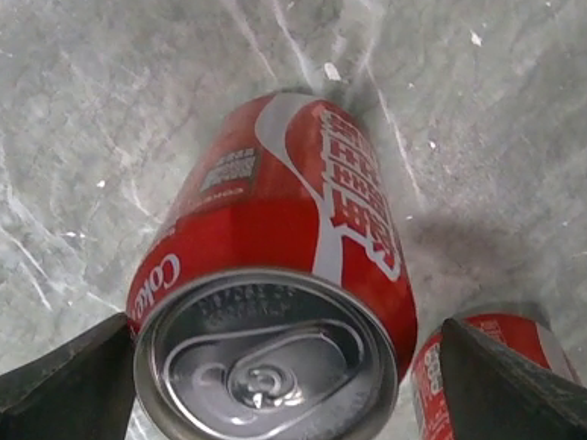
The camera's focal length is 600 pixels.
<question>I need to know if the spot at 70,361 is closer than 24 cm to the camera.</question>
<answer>yes</answer>
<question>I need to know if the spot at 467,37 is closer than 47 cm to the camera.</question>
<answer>yes</answer>
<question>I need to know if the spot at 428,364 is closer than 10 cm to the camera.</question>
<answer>no</answer>
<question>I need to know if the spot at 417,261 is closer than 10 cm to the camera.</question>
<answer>no</answer>
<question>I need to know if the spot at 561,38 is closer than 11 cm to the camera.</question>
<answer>no</answer>
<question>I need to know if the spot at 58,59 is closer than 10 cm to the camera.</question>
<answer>no</answer>
